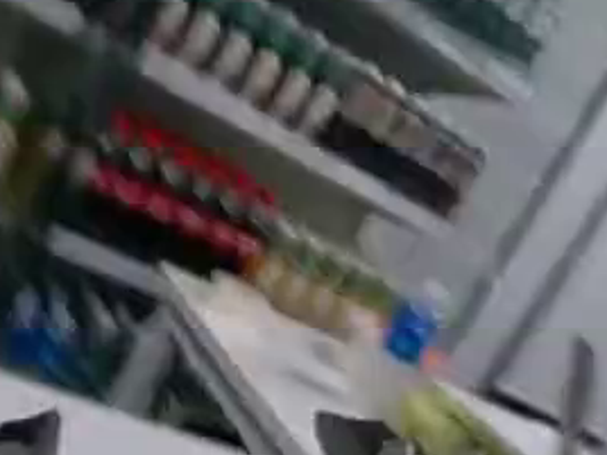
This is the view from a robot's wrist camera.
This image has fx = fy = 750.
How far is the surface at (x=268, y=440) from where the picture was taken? 2.9 ft
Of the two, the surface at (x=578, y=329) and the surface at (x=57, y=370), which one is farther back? the surface at (x=578, y=329)
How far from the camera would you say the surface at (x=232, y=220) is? 4.9 ft
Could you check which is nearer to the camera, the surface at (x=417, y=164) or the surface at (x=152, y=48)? the surface at (x=152, y=48)
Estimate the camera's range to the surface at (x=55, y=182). 3.8 ft
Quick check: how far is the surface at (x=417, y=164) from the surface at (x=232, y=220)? 1.5 ft
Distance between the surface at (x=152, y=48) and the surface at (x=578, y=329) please 7.2 ft
